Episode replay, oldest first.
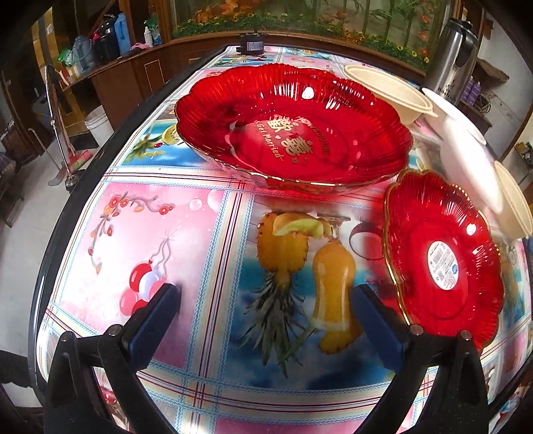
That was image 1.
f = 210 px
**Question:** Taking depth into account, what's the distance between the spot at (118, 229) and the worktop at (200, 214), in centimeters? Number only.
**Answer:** 7.0

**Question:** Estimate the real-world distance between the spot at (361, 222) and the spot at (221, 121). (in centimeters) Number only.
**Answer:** 16.2

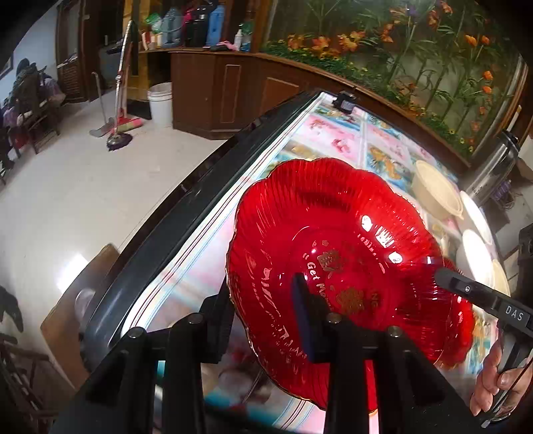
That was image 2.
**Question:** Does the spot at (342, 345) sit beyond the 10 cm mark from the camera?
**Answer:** No.

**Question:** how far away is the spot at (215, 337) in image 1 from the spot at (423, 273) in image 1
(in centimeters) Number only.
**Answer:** 15.1

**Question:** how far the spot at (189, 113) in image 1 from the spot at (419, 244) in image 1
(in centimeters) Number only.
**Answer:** 21.9

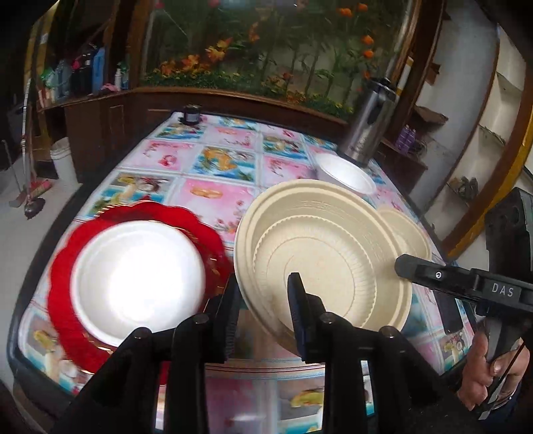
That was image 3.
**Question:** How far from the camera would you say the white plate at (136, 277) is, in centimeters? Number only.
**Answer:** 16.5

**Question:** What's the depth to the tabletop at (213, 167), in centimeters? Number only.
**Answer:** 38.8

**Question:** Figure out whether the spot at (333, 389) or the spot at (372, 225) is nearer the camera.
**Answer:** spot at (333, 389)

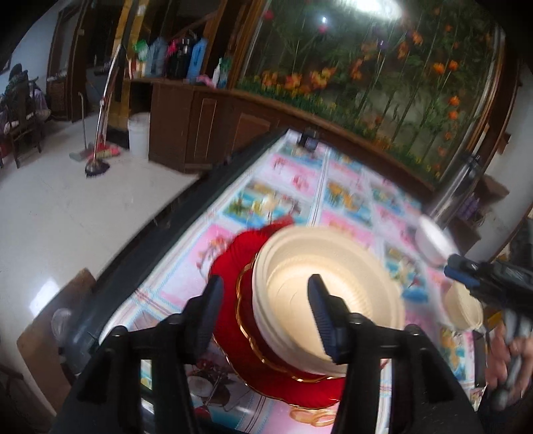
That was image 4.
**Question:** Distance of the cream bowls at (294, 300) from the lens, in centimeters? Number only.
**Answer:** 17.7

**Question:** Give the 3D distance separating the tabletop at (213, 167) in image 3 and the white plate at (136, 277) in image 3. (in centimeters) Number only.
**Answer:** 27.8

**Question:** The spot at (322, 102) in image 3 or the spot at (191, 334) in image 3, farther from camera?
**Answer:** spot at (322, 102) in image 3

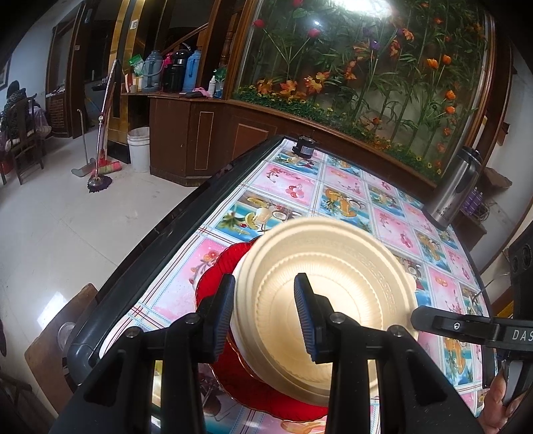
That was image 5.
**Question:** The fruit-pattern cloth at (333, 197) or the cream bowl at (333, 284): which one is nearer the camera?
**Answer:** cream bowl

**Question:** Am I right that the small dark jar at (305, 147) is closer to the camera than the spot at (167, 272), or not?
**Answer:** No.

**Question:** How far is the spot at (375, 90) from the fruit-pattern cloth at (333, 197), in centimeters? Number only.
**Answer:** 114.5

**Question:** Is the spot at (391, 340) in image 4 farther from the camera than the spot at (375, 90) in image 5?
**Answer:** No.

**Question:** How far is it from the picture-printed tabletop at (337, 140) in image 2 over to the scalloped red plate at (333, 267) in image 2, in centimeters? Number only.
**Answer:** 29.2

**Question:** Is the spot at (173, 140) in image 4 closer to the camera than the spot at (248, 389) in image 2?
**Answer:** No.

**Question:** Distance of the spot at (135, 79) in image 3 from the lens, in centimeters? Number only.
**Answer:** 91.0

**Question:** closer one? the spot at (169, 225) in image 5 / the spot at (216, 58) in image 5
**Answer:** spot at (169, 225) in image 5

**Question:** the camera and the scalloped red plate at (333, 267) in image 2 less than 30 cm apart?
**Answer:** Yes.

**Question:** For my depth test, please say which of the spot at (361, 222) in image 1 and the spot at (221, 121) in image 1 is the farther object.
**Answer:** spot at (221, 121) in image 1

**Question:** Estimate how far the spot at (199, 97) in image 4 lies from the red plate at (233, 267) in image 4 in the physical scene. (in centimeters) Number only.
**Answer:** 140.5

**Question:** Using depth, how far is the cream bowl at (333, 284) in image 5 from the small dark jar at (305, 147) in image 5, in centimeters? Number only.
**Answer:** 50.6

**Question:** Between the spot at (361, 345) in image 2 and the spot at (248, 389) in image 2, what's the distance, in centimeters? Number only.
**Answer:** 10.8

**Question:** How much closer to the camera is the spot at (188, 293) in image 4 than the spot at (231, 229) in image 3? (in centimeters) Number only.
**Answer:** 9.5

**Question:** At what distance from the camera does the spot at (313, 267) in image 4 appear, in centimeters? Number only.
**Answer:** 20.4

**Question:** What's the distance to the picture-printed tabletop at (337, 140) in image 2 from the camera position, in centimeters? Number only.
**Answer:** 36.6

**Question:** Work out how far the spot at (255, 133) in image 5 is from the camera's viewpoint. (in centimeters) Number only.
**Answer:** 133.5

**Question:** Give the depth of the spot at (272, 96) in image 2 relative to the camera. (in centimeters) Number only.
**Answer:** 121.6

